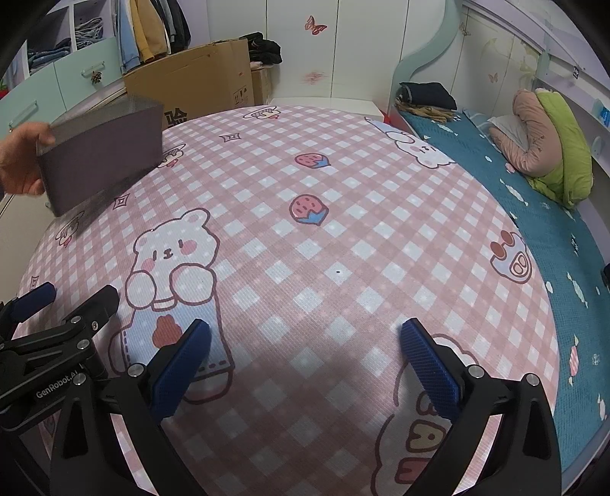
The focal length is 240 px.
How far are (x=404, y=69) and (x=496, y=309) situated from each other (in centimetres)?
153.3

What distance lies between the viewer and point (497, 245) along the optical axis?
14.6 centimetres

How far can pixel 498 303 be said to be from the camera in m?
0.117

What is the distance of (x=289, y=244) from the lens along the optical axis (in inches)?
5.80

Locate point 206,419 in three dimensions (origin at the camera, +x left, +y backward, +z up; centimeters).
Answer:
(4.8, -8.5, -7.9)

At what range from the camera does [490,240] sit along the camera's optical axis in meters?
0.149

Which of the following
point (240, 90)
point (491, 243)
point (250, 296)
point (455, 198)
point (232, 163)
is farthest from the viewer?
point (240, 90)

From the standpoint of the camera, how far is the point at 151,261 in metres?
0.140

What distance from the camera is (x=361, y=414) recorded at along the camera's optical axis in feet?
0.291

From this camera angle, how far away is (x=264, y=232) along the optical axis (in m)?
0.153

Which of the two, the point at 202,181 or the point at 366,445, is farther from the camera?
the point at 202,181

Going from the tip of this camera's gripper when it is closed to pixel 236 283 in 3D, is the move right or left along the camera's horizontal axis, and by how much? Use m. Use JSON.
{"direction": "left", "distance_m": 0.041}

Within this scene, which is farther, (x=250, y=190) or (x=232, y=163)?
(x=232, y=163)

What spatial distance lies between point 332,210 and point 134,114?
0.714 ft

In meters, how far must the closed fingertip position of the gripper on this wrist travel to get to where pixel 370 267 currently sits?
0.048

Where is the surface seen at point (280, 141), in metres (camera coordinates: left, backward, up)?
(0.027, -0.229, 0.121)

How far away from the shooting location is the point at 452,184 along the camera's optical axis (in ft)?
0.626

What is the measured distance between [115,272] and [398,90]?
5.055 ft

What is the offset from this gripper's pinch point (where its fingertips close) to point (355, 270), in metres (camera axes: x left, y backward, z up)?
(-0.027, -0.006, 0.027)

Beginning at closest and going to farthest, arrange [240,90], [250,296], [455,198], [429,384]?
[429,384] < [250,296] < [455,198] < [240,90]

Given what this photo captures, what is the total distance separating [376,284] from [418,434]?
8.7 centimetres

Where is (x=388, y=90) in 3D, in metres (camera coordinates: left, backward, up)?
(-0.522, -1.159, 1.044)

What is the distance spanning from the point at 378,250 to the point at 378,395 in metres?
0.086

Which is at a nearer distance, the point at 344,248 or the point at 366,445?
the point at 366,445

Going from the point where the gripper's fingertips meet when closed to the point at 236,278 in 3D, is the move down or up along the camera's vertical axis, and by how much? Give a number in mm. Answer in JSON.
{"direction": "up", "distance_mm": 23}

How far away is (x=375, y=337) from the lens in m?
0.112

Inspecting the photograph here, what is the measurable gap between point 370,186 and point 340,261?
0.081 meters
